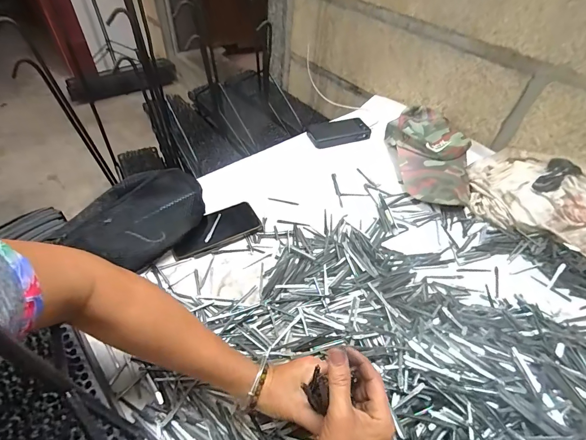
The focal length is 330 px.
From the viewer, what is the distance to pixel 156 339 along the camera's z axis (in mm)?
325

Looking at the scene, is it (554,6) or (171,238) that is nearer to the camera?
(171,238)

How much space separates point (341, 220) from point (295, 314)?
9.01 inches

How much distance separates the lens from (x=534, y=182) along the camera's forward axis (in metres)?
0.68

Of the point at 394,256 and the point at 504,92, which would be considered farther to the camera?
the point at 504,92

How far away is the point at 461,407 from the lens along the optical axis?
1.272 ft

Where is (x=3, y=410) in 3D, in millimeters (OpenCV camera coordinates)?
(-299, 196, 337)

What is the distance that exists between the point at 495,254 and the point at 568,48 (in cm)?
45.0

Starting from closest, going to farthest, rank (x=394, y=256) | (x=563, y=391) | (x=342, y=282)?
1. (x=563, y=391)
2. (x=342, y=282)
3. (x=394, y=256)

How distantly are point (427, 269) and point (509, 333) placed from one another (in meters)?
0.17

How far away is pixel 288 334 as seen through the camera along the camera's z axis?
0.49 metres

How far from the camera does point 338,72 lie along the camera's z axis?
1.14 metres

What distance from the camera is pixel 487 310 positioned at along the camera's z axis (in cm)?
48.2

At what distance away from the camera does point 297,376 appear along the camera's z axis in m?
0.38

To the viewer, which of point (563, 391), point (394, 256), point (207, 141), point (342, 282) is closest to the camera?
point (563, 391)

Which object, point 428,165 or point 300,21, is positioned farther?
point 300,21

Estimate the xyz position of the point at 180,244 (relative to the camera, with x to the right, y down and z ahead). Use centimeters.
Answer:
(-19.8, 4.3, 57.4)

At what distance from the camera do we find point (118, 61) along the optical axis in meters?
2.05

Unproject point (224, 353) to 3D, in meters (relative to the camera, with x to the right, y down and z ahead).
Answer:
(-0.076, 0.149, 0.363)

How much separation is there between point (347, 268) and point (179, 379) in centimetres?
30.8

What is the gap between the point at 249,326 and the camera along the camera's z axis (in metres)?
0.49

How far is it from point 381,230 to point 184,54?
73.62 inches

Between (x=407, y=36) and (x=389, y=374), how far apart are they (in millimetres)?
883
